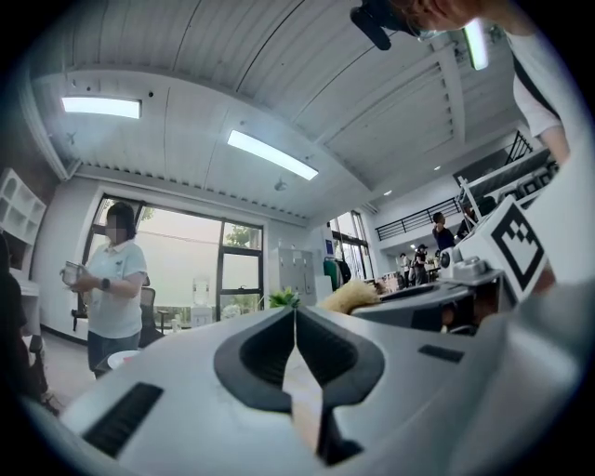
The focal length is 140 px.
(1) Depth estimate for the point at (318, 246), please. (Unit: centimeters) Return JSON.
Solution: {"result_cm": 408.2}
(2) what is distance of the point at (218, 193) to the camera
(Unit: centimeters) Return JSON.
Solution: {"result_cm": 251.6}
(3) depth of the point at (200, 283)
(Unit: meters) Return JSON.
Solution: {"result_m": 1.775}
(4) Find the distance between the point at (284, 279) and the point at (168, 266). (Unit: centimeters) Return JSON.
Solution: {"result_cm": 211.8}
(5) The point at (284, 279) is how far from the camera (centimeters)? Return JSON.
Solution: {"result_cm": 248.5}
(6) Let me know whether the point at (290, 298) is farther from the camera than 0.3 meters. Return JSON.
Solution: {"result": true}
